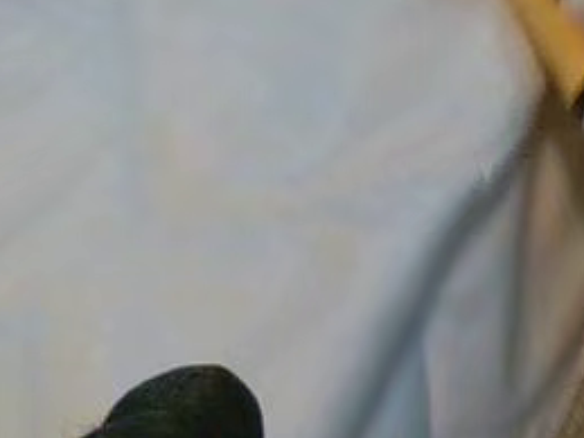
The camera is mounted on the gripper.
What's the depth to pixel (14, 118)? Reply in plain English. Pixel (14, 118) is at a depth of 27.9 cm.
How far do you reckon pixel (183, 220) is from pixel (262, 46)? Reply in plain English. The estimated distance from pixel (262, 46) to pixel (183, 220) is 5.9 cm.
Quick one: depth of pixel (183, 220)? Reply in plain English. Pixel (183, 220) sits 25.3 cm from the camera.
Where along the depth axis is pixel (262, 46), counting from the camera? Reply in plain English. Pixel (262, 46) appears at a camera distance of 27.8 cm.
how far away is pixel (276, 84) from pixel (14, 118)
Reply in plain English. The 3D distance between pixel (14, 118) and pixel (276, 84) comes to 7.5 cm.
